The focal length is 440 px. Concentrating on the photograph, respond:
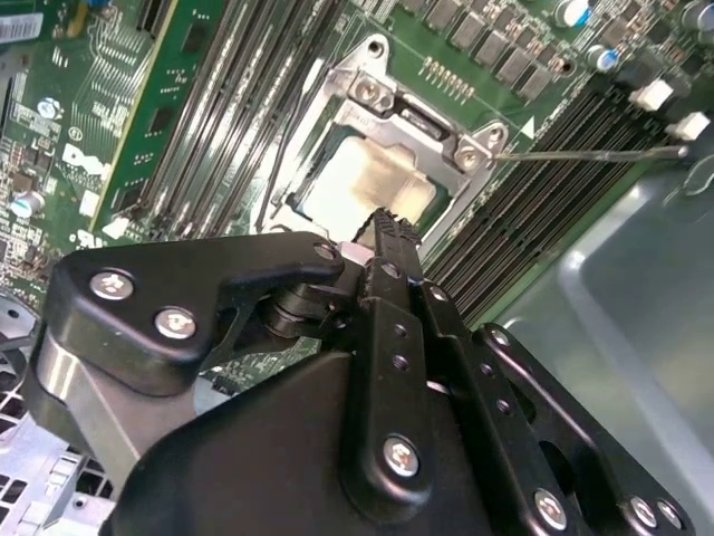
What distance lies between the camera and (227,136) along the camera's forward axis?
0.555 ft

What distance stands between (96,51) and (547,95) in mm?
163

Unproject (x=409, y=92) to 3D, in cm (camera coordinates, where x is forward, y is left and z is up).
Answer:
(16.1, -2.0, 6.3)

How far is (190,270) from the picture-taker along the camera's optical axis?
82mm

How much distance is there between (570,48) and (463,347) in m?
0.121

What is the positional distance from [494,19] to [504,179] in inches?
2.31

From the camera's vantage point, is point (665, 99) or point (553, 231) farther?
point (553, 231)

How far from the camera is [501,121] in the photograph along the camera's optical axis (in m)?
0.167

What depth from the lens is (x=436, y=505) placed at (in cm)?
6.5

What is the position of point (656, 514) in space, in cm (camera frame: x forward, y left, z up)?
(8.0, -5.5, -4.5)

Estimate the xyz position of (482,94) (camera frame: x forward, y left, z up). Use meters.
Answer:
(0.162, -0.047, 0.063)

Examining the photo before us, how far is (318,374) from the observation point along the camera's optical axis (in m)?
0.079

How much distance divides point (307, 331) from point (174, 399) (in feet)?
0.145

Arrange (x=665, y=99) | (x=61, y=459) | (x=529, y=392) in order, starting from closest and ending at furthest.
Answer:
(x=529, y=392) < (x=665, y=99) < (x=61, y=459)

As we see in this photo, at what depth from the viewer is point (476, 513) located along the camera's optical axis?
6.8cm

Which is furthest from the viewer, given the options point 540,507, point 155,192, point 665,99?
point 155,192

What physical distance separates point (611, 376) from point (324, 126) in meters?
0.137

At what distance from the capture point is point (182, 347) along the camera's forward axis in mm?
67

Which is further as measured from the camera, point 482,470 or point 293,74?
point 293,74

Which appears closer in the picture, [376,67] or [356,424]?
[356,424]

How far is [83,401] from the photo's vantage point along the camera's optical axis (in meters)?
0.068

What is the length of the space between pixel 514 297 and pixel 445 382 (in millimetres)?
131

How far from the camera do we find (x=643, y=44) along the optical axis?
0.153 m
